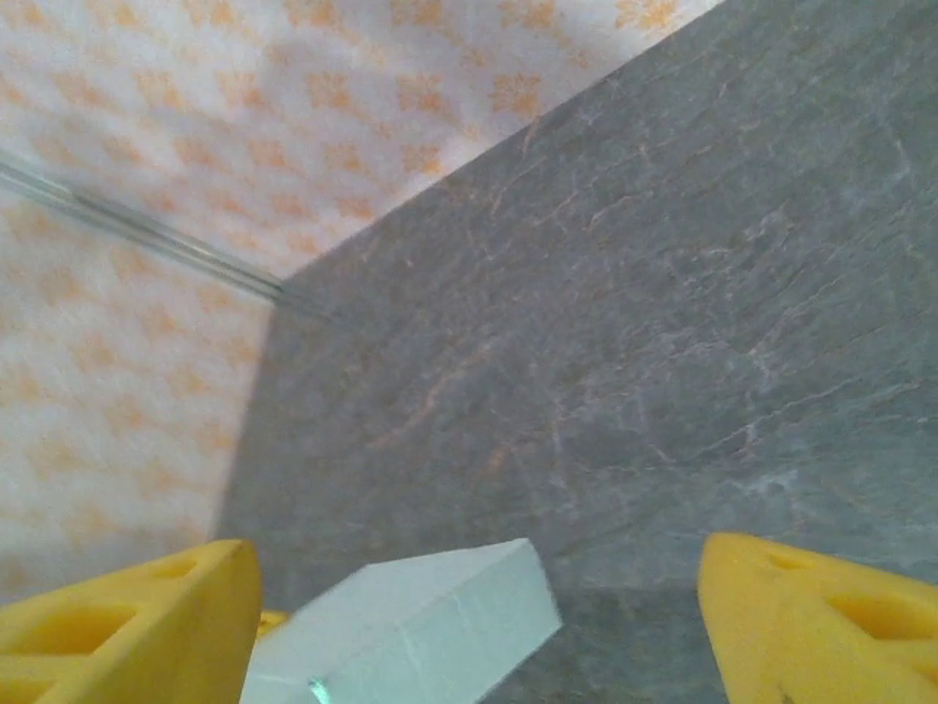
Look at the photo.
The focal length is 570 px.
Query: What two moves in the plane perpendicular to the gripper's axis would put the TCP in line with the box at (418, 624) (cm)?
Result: You'd move 2.1 centimeters left and 11.2 centimeters down.
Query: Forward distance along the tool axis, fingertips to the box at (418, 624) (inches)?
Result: Roughly 3.0 inches.
